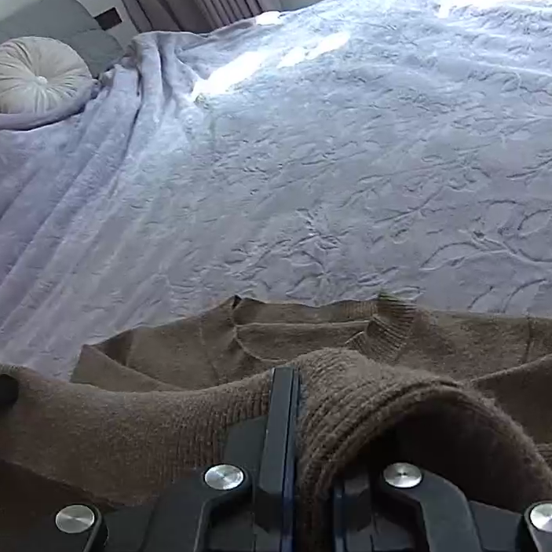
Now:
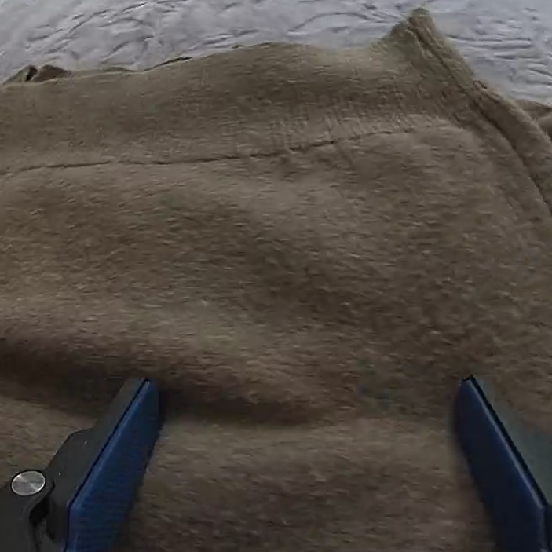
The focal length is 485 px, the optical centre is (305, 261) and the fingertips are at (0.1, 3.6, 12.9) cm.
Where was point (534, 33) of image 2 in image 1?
out of view
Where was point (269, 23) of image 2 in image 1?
[406, 259]
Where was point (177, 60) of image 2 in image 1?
[340, 303]
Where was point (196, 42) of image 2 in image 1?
[354, 280]
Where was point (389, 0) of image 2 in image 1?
[493, 224]
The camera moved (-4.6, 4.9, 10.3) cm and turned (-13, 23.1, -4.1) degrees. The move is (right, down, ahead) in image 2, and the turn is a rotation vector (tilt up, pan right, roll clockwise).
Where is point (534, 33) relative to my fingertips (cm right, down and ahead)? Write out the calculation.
In image 1: out of view, so can't triangulate
Estimated depth ≈ 21.5 cm
Right of the camera ≈ 12.1 cm
Down from the camera ≈ -12.1 cm
From the fingertips = (right, down, depth) - fingertips = (12.1, -12.1, 21.5) - (0.1, 3.6, 12.9) = (12.0, -15.7, 8.6) cm
If I closed now, would that point be between the fingertips? no
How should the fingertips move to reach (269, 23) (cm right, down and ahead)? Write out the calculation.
In image 1: (406, 259)
Lens distortion: too large to triangulate
Estimated depth ≈ 24.2 cm
Right of the camera ≈ -1.9 cm
Down from the camera ≈ -13.0 cm
From the fingertips = (right, down, depth) - fingertips = (-1.9, -13.0, 24.2) - (0.1, 3.6, 12.9) = (-2.0, -16.6, 11.3) cm
If I closed now, would that point be between the fingertips? no
